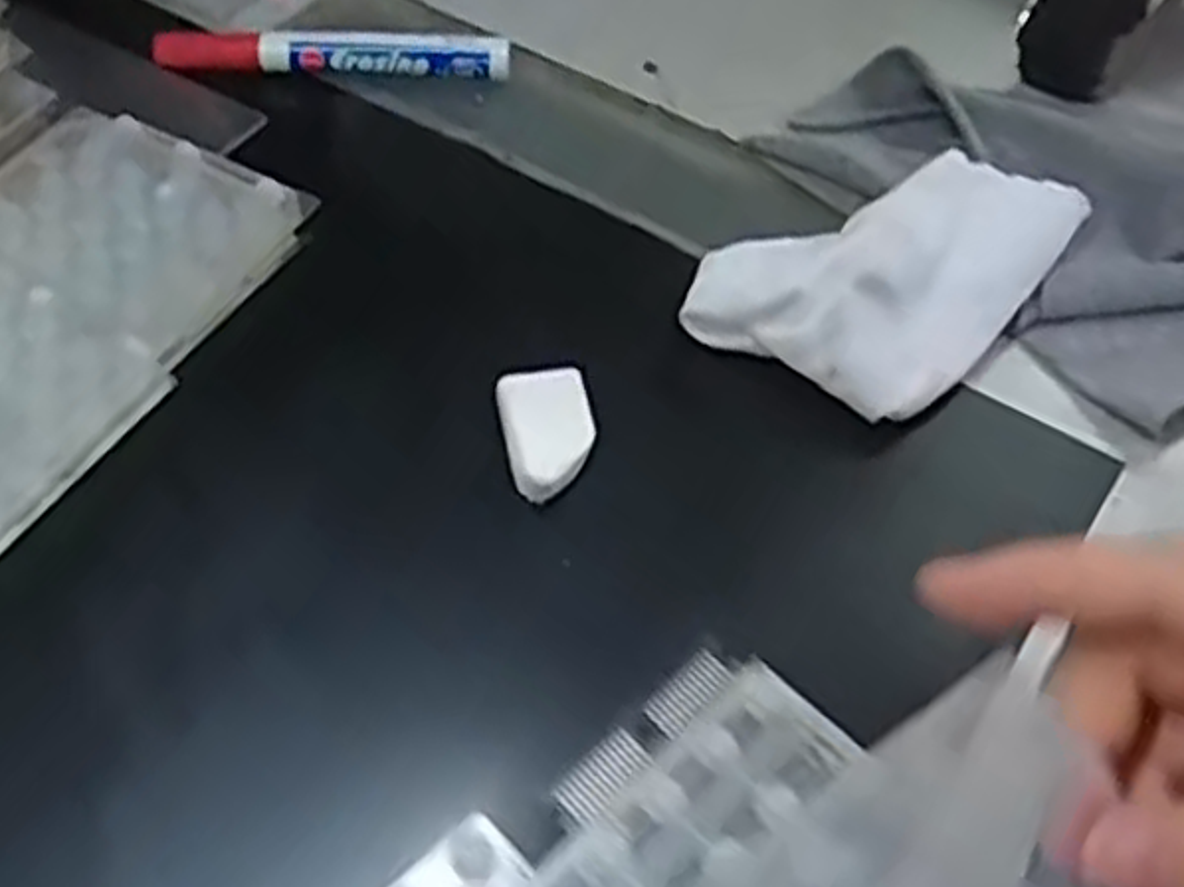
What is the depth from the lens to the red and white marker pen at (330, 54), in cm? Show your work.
Edges: (152, 47), (509, 58)
True size parallel to the image plane ≈ 14.1 cm
Apparent size = sqrt((509 - 152)^2 + (58 - 47)^2) = 357 px
Focal length ≈ 1250 px
Depth = focal length * true size / apparent size = 1250 * 14.1 / 357 = 49.4 cm
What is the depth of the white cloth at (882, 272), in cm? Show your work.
Edges: (706, 347), (1077, 189)
True size parallel to the image plane ≈ 12.6 cm
Apparent size = sqrt((1077 - 706)^2 + (347 - 189)^2) = 403 px
Depth = focal length * true size / apparent size = 1250 * 12.6 / 403 = 39.1 cm
